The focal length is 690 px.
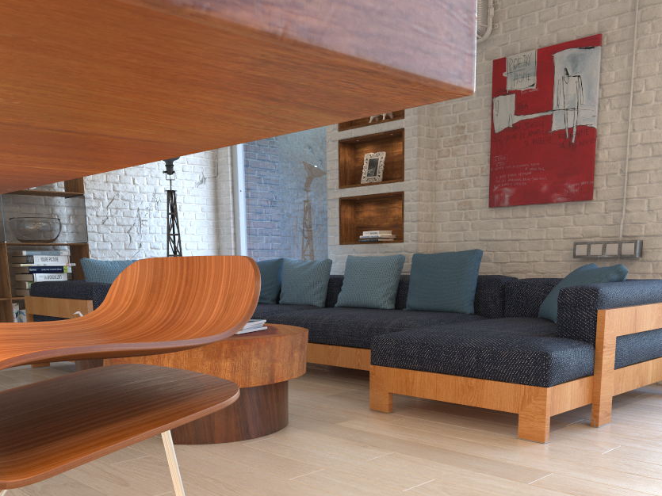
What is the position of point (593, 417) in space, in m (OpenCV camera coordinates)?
(1.20, 0.76, 3.05)

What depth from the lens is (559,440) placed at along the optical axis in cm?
281

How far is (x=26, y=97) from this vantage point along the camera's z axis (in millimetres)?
399

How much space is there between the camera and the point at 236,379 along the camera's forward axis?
111 inches

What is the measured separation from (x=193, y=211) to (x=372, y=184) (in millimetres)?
2316

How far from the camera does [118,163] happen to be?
2.13 feet

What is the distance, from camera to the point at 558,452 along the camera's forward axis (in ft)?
8.63

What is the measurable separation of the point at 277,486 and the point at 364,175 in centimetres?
370

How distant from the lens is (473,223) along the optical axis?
5060 mm

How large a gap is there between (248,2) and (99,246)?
6456 mm

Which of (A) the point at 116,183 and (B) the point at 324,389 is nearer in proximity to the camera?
(B) the point at 324,389

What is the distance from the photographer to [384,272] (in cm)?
488

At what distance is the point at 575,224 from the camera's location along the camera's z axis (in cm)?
450

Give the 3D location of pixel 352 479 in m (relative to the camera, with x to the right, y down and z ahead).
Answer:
(0.07, 0.80, 2.32)

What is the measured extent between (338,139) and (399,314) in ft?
6.63

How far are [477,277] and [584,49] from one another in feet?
4.84

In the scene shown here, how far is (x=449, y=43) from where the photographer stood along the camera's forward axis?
0.38 m

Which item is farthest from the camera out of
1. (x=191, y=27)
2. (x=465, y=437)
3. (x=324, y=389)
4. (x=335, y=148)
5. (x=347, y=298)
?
(x=335, y=148)

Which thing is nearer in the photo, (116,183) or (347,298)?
(347,298)

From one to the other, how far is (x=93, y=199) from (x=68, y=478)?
4360 mm

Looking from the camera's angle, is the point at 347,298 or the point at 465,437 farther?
the point at 347,298

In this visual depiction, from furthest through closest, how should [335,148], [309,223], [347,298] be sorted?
[309,223]
[335,148]
[347,298]

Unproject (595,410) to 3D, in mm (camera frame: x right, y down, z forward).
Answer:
(1202, 727, 3046)
